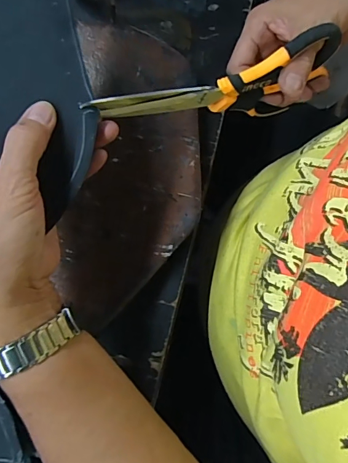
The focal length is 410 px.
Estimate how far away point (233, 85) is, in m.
0.277
